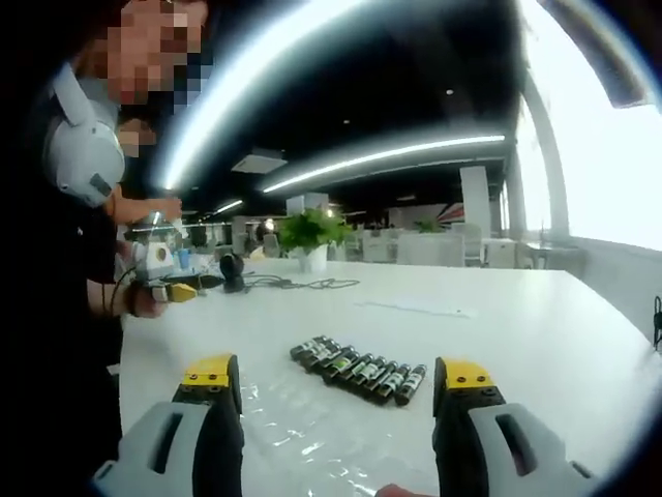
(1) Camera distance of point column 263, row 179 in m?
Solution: Estimated at 4.82 meters.
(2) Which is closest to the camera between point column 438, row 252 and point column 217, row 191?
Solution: Point column 438, row 252 is closer to the camera.
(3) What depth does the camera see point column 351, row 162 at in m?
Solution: 4.24 meters or so.
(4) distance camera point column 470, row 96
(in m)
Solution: It's roughly 2.04 meters from the lens.
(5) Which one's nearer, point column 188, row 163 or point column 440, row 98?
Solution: Point column 440, row 98 is closest.
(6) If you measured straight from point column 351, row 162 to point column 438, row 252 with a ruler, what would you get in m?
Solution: Looks like 3.51 meters.
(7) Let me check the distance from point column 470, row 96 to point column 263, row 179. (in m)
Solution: About 4.62 meters apart.
